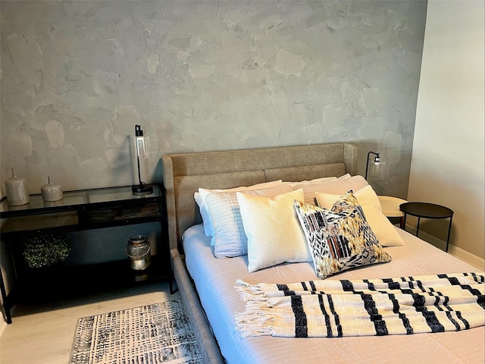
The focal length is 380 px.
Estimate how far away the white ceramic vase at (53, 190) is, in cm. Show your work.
Endpoints: (49, 176), (49, 202)
True size ~ 17.5 cm
Size in the image = 202 - 176 = 26 px
Distance from the camera = focal length * true size / size in the image = 380 * 17.5 / 26 = 255.8 cm
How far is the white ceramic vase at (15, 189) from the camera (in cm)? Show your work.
Endpoints: (12, 167), (18, 206)
True size ~ 25.1 cm
Size in the image = sqrt((18 - 12)**2 + (206 - 167)**2) = 39 px
Distance from the camera = focal length * true size / size in the image = 380 * 25.1 / 39 = 244.6 cm
